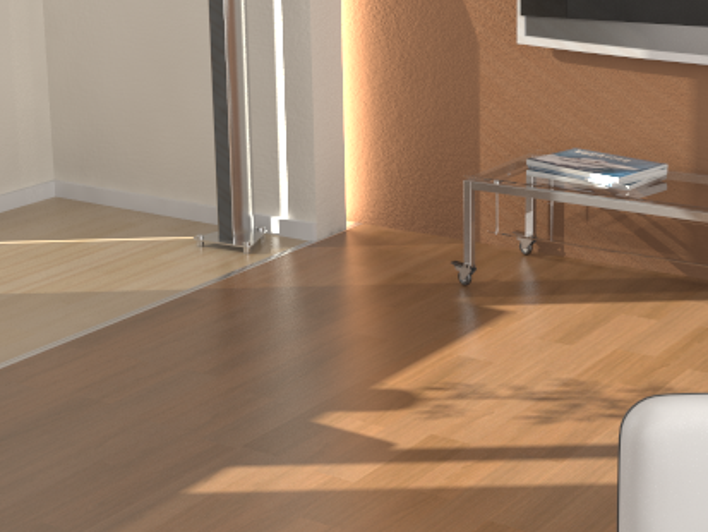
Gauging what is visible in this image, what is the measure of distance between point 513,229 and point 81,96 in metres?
1.88

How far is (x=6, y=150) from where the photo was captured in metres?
5.48

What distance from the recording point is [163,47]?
5.22m

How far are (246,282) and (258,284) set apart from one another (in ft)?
0.14

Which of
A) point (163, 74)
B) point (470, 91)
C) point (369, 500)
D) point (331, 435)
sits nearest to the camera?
point (369, 500)

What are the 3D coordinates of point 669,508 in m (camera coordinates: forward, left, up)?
(1.91, -0.39, -0.30)

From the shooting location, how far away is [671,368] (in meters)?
3.86

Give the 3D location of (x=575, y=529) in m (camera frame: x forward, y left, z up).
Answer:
(3.03, -0.43, -0.51)

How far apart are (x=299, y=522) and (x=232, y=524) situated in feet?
0.44

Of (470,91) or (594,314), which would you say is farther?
(470,91)

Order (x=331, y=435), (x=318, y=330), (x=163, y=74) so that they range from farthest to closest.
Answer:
(x=163, y=74) → (x=318, y=330) → (x=331, y=435)

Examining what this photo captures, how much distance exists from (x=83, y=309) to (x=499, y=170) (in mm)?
1279

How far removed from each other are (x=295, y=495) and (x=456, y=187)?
1982mm

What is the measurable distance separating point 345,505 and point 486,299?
1.39 meters

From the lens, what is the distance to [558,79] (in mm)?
4666

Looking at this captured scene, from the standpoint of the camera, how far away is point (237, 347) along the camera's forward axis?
160 inches

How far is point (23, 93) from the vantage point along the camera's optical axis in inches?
217

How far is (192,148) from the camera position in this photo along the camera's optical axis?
5.26 m

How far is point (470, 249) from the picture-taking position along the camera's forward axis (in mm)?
4479

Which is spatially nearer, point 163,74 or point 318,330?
point 318,330

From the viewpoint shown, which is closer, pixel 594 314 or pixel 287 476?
pixel 287 476

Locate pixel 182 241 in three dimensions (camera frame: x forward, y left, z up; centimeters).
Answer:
(507, 57, 8)

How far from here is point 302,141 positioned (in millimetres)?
4976
